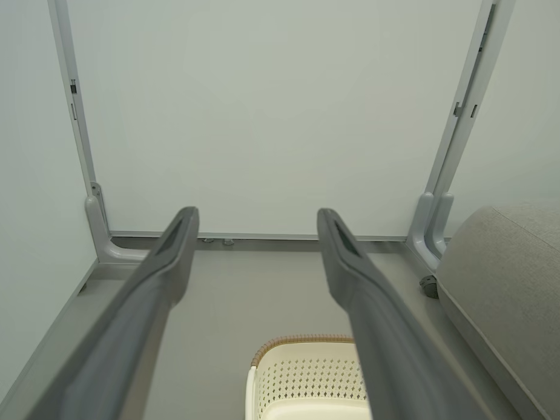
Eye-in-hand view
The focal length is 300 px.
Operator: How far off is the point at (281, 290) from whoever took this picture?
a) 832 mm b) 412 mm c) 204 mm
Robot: a)
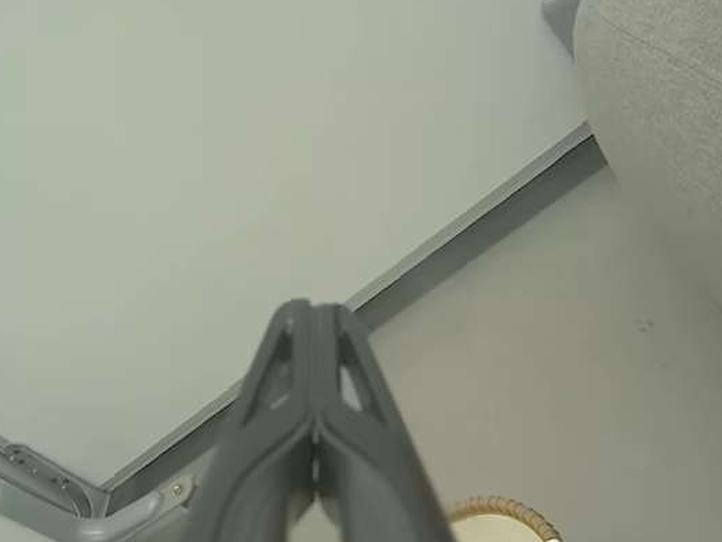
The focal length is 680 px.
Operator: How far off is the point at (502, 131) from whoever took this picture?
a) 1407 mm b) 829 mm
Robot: b)
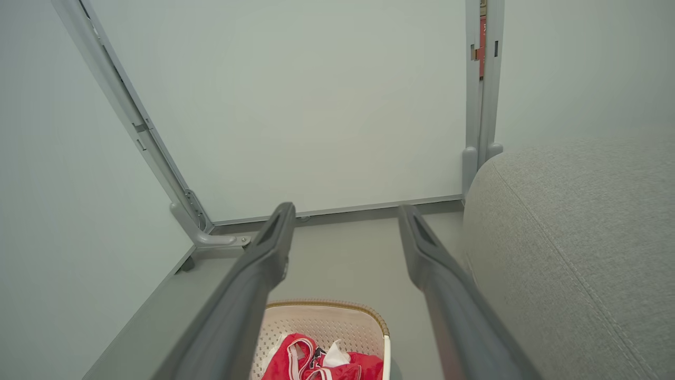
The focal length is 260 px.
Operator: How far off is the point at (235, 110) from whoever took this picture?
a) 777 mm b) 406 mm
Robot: a)
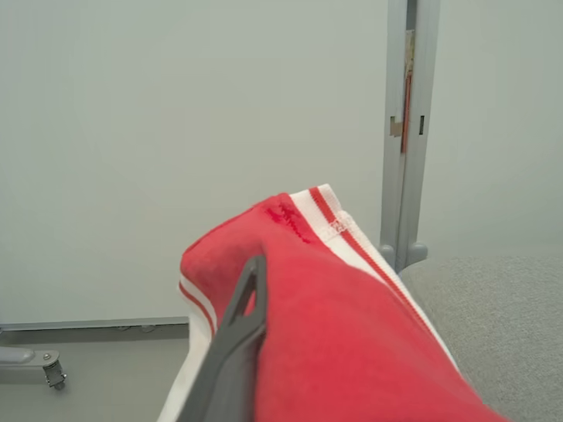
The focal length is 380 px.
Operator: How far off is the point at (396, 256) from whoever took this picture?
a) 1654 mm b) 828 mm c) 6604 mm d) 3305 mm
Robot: b)
